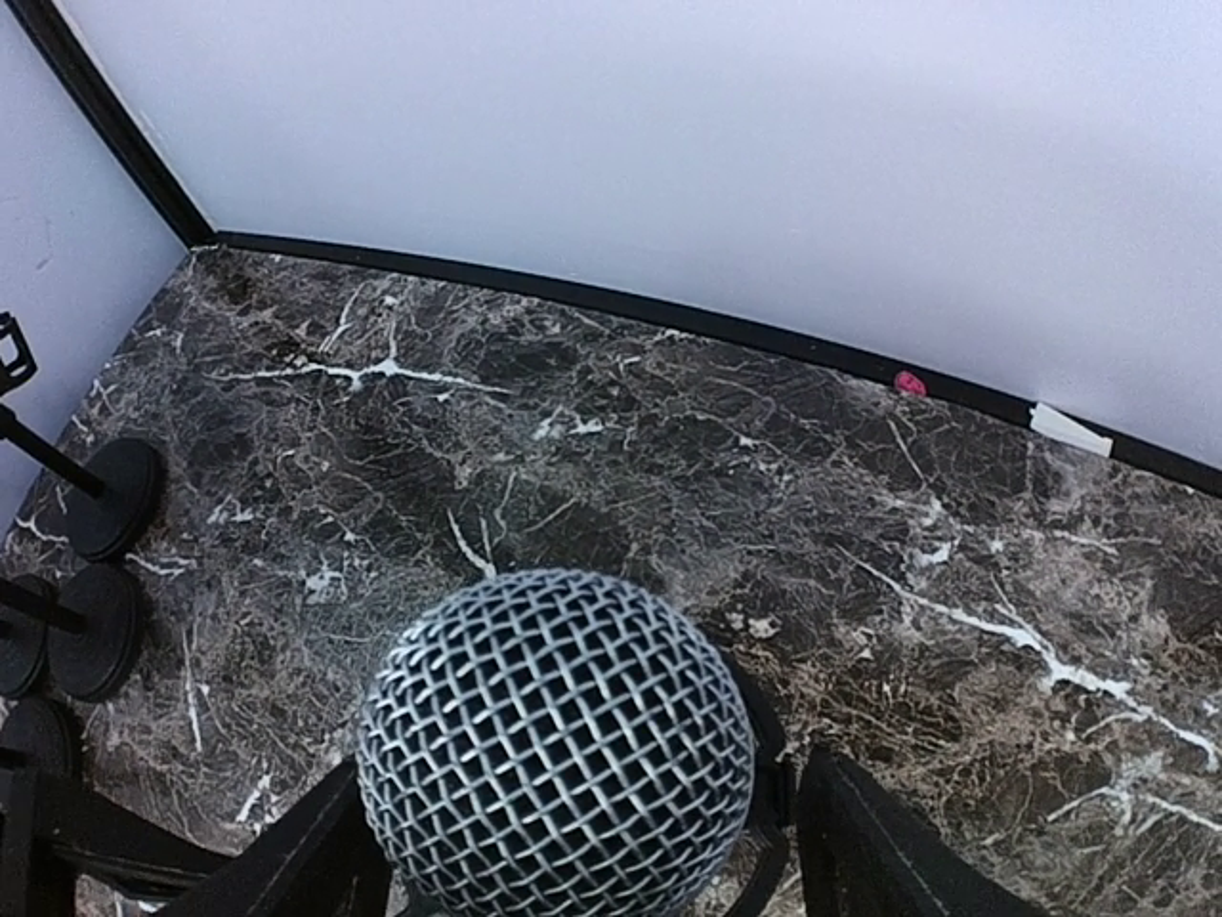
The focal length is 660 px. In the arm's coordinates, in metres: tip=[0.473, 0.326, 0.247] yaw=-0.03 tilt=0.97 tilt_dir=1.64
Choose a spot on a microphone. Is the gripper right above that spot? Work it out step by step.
Microphone: pixel (558, 744)
Spot straight below the gripper: (595, 793)
Error right in the picture ≈ 0.001 m
Error up in the picture ≈ 0.005 m
Picture right, in the arm's axes = (cos(yaw), sin(yaw)) = (cos(-0.03), sin(-0.03)) = (1.000, -0.030)
Picture up, in the arm's axes = (-sin(yaw), cos(yaw)) = (0.030, 1.000)
Move = error right × picture right + error up × picture up = 0.001 × (1.000, -0.030) + 0.005 × (0.030, 1.000) = (0.001, 0.005) m
New position = tip + move = (0.473, 0.326) + (0.001, 0.005) = (0.474, 0.331) m
Length of the move = √(0.001² + 0.005²) = 0.005 m
Lined up (within 0.02 m)? 0.005 < 0.02, so yes
